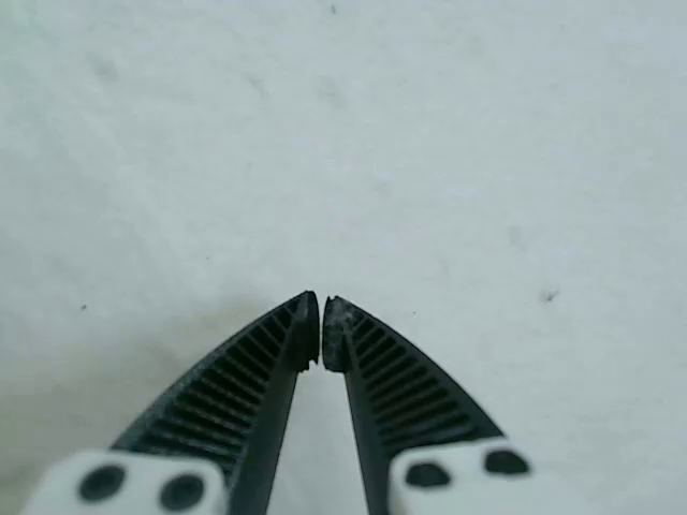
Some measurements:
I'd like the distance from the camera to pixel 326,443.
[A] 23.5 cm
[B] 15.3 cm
B
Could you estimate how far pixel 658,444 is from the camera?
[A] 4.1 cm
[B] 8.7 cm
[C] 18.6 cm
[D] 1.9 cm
C
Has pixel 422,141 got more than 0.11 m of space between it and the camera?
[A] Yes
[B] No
A
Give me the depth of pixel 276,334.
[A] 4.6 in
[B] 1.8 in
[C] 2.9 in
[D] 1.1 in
A
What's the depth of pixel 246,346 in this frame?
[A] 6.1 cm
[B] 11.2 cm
B
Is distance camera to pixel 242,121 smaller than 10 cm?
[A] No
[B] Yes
A
